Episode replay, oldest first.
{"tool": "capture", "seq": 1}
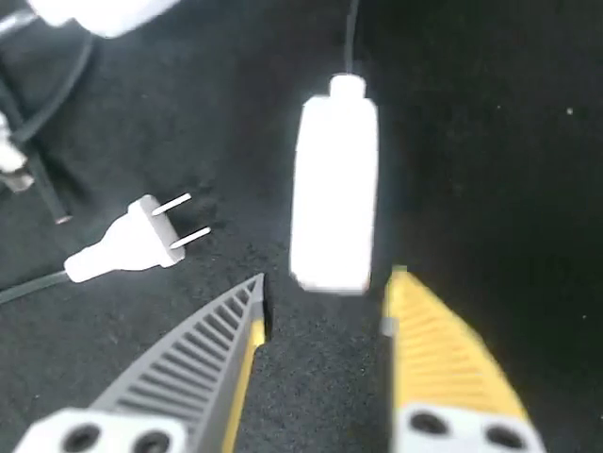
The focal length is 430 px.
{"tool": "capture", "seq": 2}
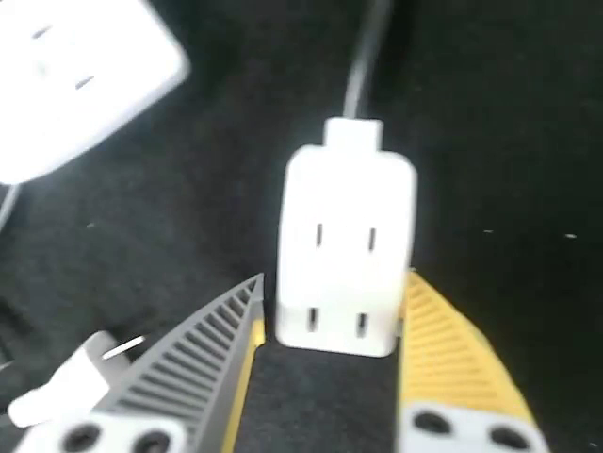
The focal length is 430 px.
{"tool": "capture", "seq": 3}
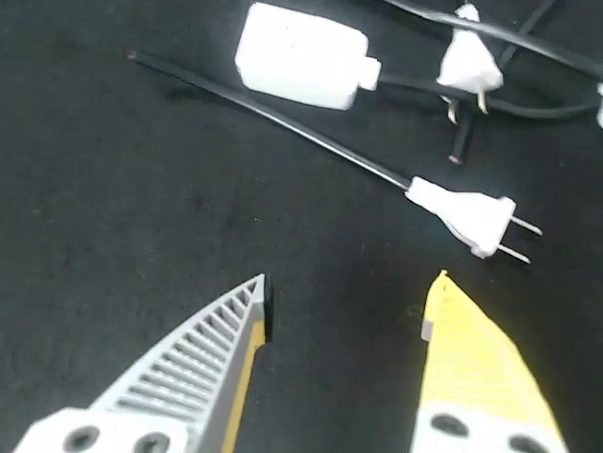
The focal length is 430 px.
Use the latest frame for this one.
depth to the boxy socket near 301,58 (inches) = 6.8
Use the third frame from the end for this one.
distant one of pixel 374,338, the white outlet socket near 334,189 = pixel 374,338
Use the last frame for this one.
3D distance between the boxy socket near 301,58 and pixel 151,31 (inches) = 3.0
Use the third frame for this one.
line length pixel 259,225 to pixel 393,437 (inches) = 3.9
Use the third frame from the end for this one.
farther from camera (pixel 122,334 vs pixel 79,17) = pixel 122,334
